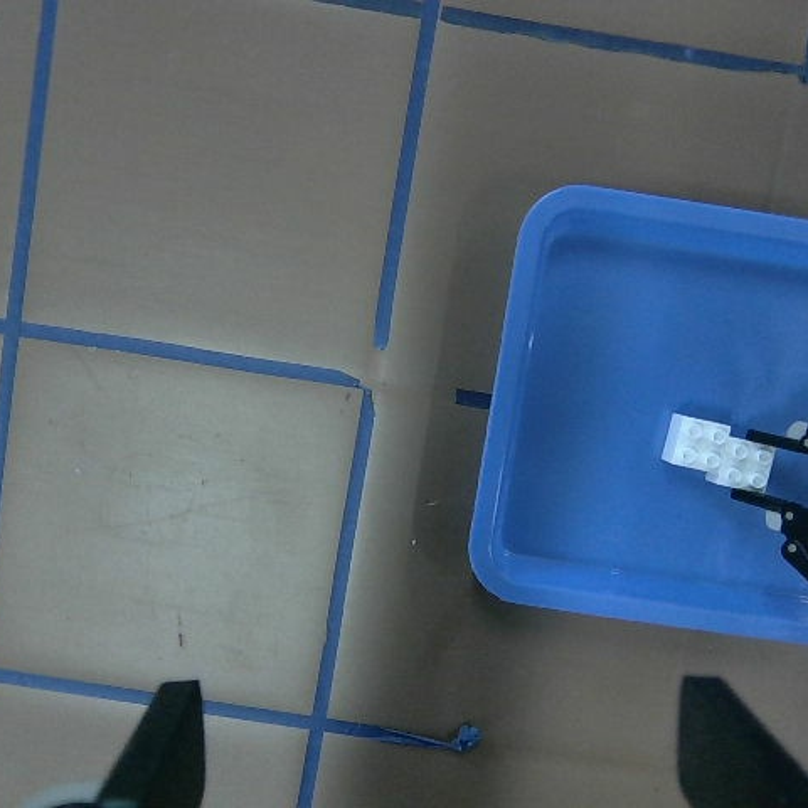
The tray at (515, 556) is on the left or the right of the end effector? Right
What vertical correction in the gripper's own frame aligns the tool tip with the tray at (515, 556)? 81 mm down
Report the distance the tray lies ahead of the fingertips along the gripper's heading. 357 mm
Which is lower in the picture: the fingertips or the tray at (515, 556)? The fingertips
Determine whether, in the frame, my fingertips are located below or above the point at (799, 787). Above
